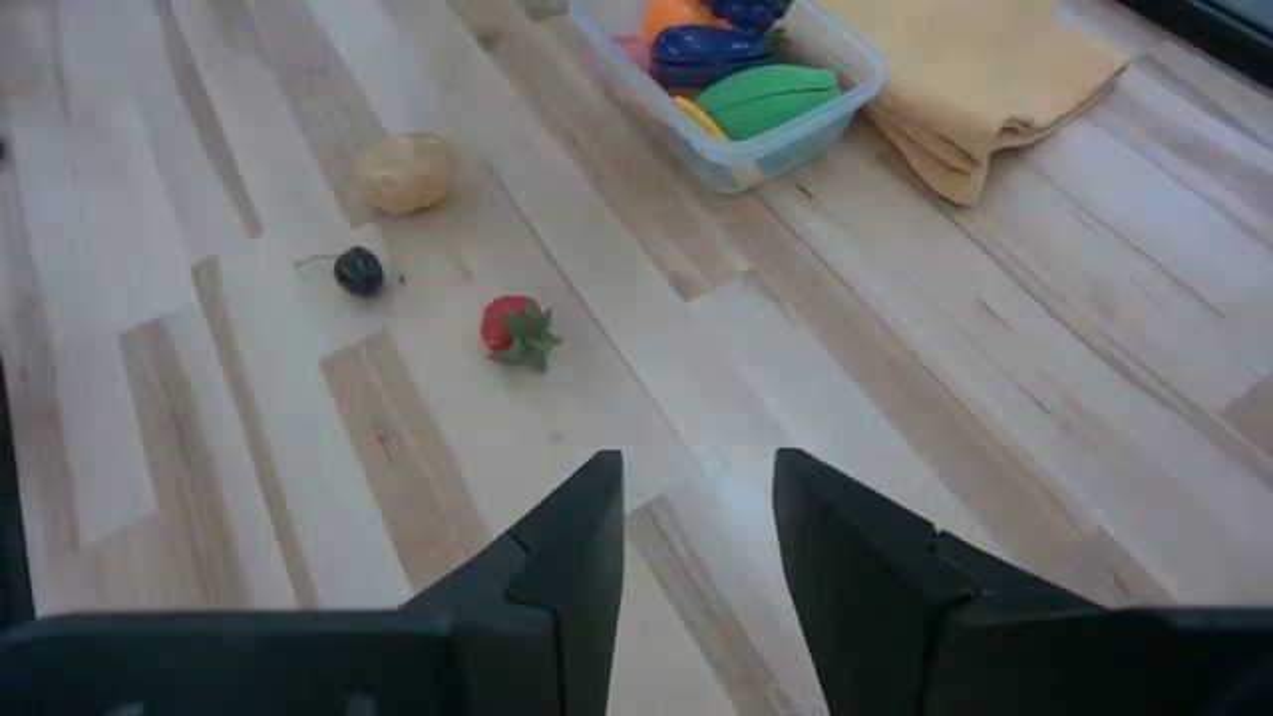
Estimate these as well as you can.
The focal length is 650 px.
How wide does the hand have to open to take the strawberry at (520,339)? 40 mm.
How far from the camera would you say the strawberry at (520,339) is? 308 mm.
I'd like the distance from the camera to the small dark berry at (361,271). 336 mm.
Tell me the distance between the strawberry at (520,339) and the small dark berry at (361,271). 99 mm.
